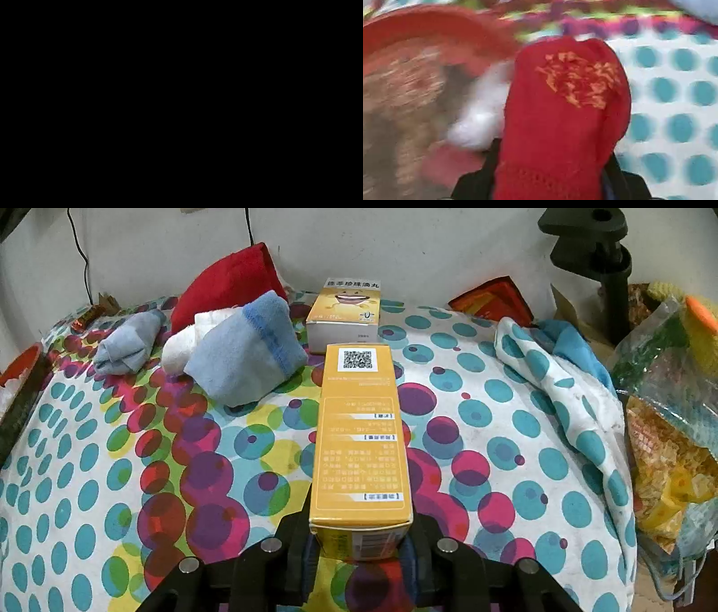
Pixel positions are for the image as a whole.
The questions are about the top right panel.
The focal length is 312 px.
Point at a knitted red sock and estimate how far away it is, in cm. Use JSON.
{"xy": [562, 145], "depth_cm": 9.5}
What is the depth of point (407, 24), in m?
0.313
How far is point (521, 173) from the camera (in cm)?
8.9
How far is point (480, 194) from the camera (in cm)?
8.3
